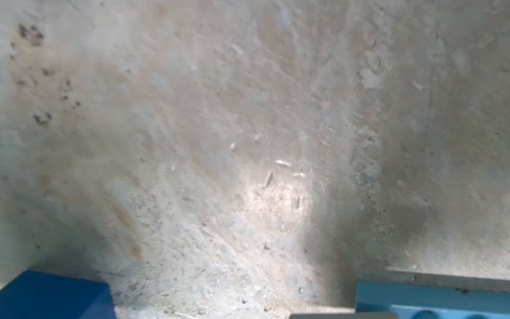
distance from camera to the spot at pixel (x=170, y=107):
10.6 centimetres
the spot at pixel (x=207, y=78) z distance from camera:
9.9 centimetres
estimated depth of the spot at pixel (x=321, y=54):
8.7 centimetres
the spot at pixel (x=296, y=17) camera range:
8.5 centimetres
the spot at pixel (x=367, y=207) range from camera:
9.9 centimetres
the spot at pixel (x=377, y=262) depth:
10.6 centimetres
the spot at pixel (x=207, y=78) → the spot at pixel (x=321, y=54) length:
3.2 centimetres
